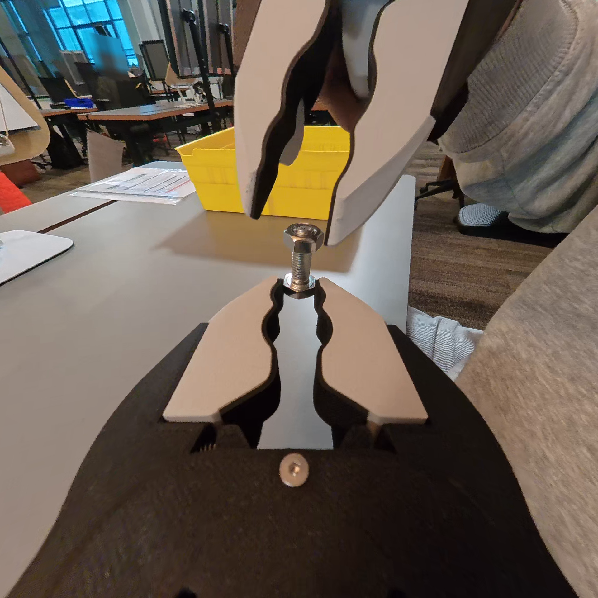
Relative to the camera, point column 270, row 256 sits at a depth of 34.1 centimeters.
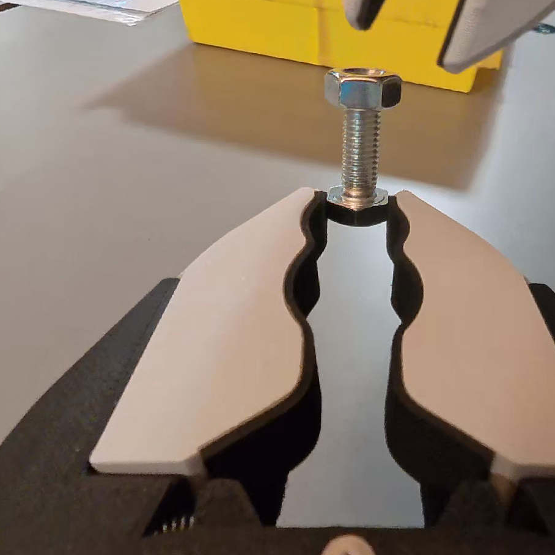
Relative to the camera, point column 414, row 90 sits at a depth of 38.5 centimeters.
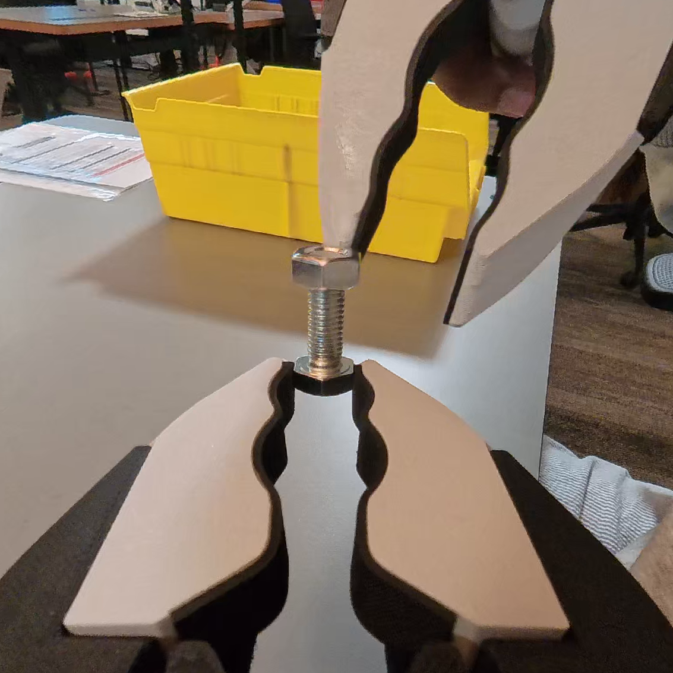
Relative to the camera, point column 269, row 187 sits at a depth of 42.5 centimeters.
